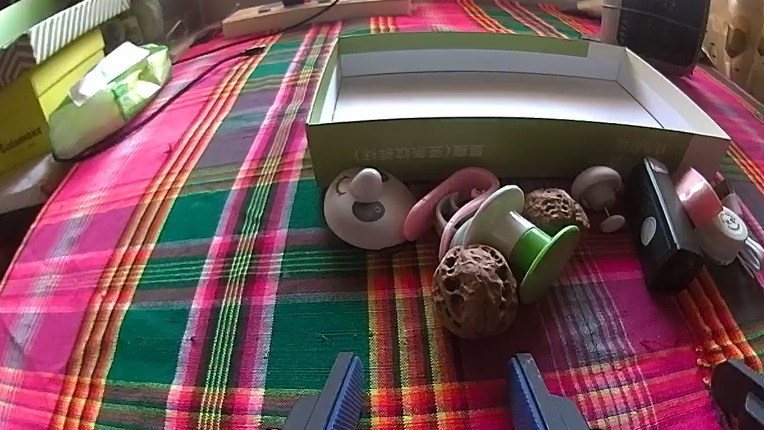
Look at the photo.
With respect to the picture, does the green box at pixel column 446, row 95 head down or up to reach the brown wrinkled walnut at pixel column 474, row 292? down
Is the green box at pixel column 446, row 95 closer to the camera or farther from it than the power strip? closer
versus the brown wrinkled walnut, is the green box at pixel column 446, row 95 farther or closer in camera depth? farther
Does the brown wrinkled walnut span more than 1 cm in width? Write 1 for yes and 0 for no. 1
For moving the green box at pixel column 446, row 95 to the power strip, state the direction in the image: up or down. up
